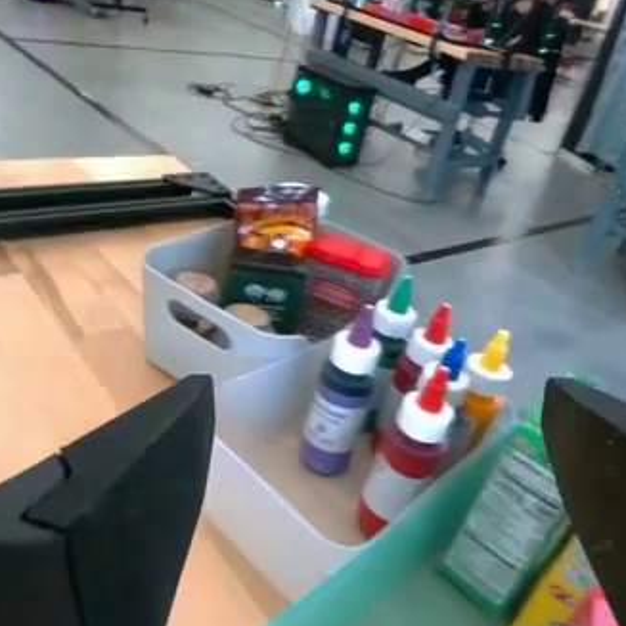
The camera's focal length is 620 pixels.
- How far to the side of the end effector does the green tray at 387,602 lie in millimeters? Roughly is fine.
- right: 23 millimeters
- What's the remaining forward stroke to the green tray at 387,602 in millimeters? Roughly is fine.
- 161 millimeters
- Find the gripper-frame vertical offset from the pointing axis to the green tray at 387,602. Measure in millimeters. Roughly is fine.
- down: 216 millimeters
